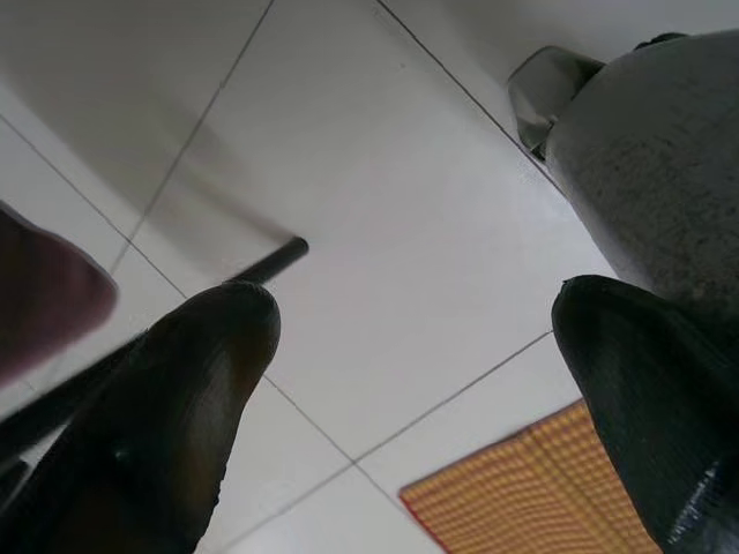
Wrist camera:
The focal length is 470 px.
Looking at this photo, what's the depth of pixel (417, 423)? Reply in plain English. Pixel (417, 423) sits about 67.7 centimetres away.
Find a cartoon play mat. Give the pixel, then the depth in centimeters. I can't answer that: there isn't a cartoon play mat in the photo.
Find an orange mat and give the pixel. (531, 498)
